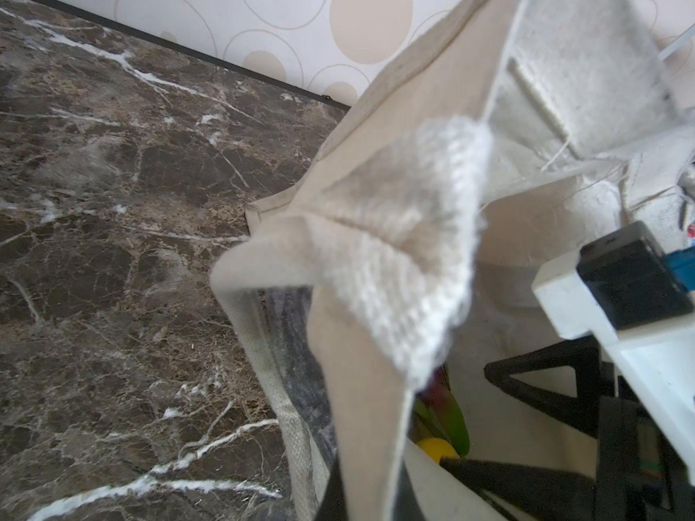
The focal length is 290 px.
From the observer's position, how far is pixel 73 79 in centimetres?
29.0

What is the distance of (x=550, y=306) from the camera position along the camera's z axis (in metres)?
0.123

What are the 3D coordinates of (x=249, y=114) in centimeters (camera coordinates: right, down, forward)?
(-11.4, -16.1, 35.4)

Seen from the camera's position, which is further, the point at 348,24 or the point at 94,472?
the point at 348,24

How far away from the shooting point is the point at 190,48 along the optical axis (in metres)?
0.356

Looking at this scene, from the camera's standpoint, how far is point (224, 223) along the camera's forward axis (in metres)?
0.292

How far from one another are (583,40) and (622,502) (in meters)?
0.150

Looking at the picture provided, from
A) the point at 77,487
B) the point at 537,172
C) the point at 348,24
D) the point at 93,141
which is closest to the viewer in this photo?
the point at 537,172

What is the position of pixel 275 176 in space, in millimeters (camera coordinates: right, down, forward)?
(-80, -89, 336)

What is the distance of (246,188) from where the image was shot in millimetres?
316

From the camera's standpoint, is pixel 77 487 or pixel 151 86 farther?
pixel 151 86

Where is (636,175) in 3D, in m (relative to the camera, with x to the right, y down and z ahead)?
(0.151, -0.041, 0.142)

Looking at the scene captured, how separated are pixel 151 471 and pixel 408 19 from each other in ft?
1.629

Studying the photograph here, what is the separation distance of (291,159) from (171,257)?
0.166m

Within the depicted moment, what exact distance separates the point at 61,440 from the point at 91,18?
378 millimetres

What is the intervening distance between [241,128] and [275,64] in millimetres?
126

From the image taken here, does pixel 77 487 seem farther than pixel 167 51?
No

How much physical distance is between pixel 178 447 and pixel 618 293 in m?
0.275

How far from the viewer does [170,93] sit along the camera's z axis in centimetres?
32.3

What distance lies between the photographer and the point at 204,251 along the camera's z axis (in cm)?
27.5

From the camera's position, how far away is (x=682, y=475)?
4.20 inches

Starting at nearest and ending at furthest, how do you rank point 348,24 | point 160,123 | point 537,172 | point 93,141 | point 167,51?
point 537,172, point 93,141, point 160,123, point 167,51, point 348,24

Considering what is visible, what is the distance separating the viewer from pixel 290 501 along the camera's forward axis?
0.746ft
